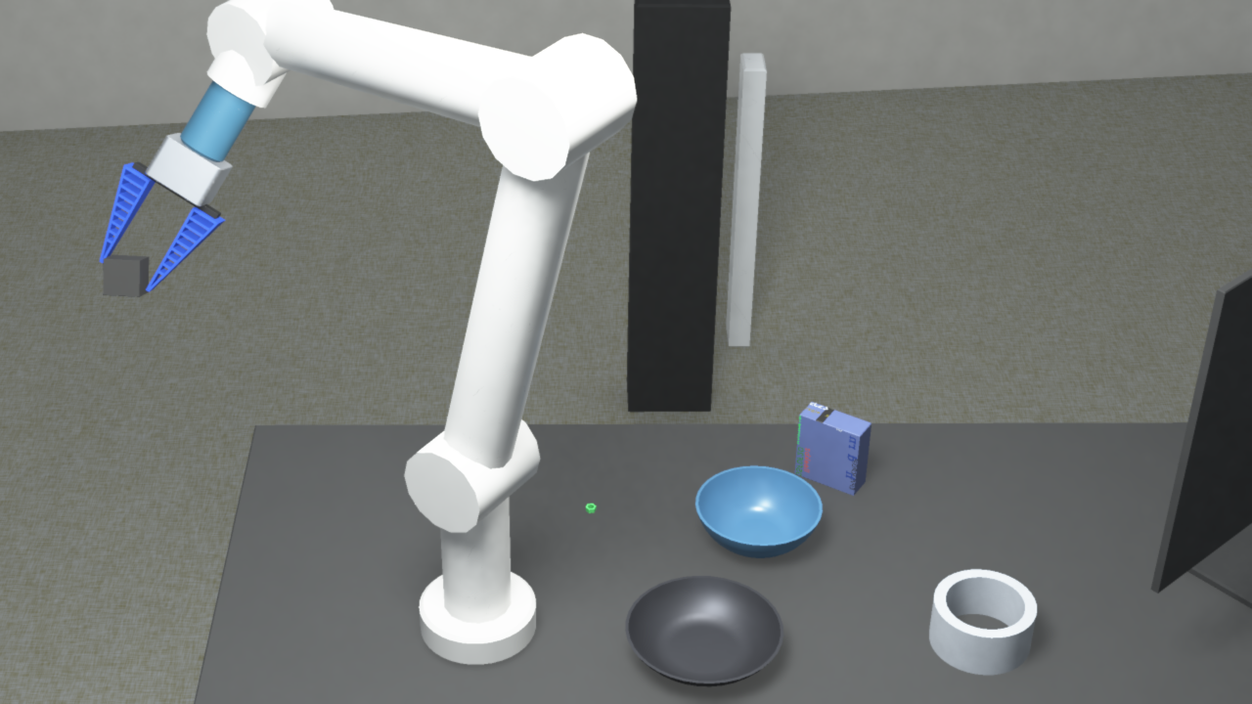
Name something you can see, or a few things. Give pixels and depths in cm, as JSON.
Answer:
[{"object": "box", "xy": [832, 448], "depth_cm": 206.9}, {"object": "bowl", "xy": [704, 630], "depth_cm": 190.1}]

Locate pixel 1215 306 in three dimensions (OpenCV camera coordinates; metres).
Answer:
(0.496, -0.038, 1.638)

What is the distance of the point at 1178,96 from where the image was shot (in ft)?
15.166

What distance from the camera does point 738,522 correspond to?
2.039m

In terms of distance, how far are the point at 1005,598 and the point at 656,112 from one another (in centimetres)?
146.3

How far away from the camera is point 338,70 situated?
5.748 feet

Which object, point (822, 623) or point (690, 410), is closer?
point (822, 623)

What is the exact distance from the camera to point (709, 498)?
2.033 meters

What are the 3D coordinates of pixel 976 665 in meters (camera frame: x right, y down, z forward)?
(0.334, 0.299, 1.856)

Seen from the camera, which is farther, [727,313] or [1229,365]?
[727,313]

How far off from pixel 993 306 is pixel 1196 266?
47.1 centimetres

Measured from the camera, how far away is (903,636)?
190.5 cm

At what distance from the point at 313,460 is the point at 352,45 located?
22.26 inches

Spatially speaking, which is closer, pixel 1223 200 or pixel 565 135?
pixel 565 135

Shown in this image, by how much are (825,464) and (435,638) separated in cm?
48.1

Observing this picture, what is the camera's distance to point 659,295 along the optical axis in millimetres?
3388

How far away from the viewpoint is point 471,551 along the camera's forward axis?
5.934 ft

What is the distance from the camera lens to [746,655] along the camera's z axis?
1.872 m
